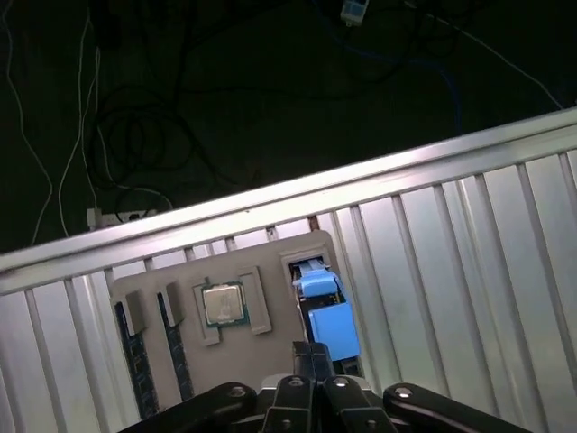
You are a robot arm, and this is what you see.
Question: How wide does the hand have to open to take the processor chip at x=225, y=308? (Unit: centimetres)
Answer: 3.5

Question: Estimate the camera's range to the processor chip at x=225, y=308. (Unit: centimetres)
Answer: 31.2

